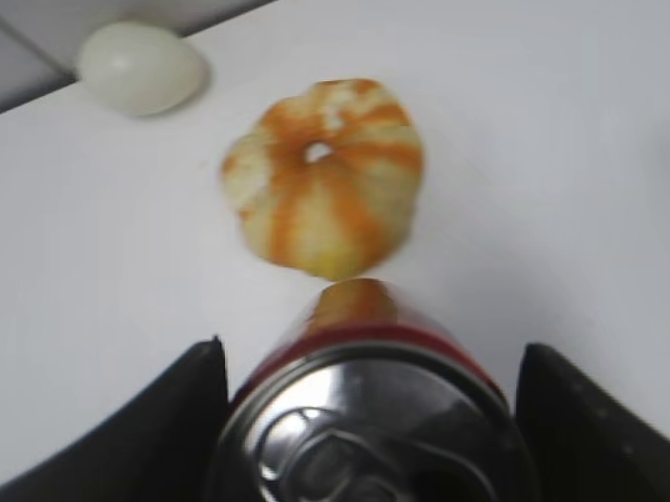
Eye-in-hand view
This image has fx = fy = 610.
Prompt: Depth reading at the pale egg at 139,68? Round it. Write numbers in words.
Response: Thirty-one centimetres

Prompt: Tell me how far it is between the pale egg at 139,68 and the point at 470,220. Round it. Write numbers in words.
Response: Nineteen centimetres

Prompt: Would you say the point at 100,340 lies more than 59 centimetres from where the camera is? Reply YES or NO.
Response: NO

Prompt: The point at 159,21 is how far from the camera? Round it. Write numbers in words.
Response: Thirty-three centimetres

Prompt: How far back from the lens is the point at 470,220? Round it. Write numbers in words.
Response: Thirty-three centimetres

